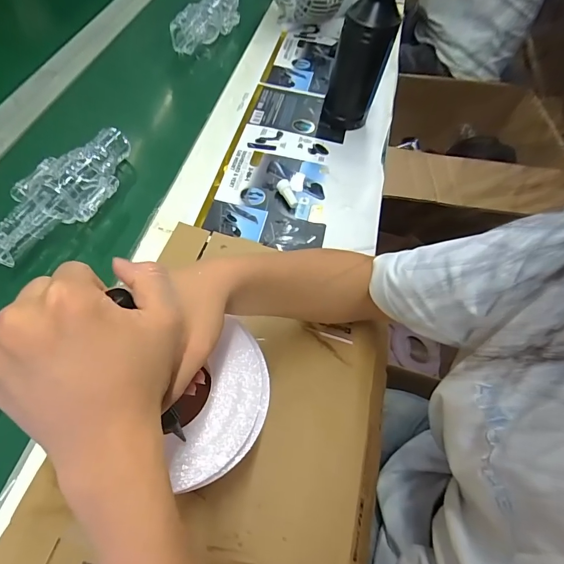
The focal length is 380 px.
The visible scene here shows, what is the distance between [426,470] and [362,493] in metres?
0.137

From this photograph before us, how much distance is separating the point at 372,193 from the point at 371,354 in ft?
0.989

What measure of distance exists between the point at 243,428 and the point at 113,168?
492mm

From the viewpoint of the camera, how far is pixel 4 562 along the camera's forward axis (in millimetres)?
288

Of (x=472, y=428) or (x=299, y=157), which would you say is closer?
(x=472, y=428)

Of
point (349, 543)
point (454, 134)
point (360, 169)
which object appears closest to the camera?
point (349, 543)

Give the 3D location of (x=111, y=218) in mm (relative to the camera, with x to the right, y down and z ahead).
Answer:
(-291, -104, 625)

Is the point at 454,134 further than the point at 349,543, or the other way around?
the point at 454,134

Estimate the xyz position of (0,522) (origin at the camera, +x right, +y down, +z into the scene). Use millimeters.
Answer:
(-266, 228, 304)

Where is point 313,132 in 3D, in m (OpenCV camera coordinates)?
(0.052, -0.273, 0.766)

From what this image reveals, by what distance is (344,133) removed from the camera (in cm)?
78.4

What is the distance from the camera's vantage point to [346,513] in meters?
0.378

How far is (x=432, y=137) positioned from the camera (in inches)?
53.27

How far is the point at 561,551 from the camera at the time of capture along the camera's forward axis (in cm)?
22.2

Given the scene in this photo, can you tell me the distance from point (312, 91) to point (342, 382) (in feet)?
2.148

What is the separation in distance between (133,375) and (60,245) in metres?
0.483

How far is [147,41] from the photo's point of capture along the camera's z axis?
2.982ft

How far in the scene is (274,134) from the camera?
0.748m

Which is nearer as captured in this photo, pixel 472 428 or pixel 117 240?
pixel 472 428

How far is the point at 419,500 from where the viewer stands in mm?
468

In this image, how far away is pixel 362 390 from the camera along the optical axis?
1.524ft

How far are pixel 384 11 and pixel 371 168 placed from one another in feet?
0.723

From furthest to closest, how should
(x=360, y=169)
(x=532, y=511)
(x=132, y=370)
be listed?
1. (x=360, y=169)
2. (x=532, y=511)
3. (x=132, y=370)
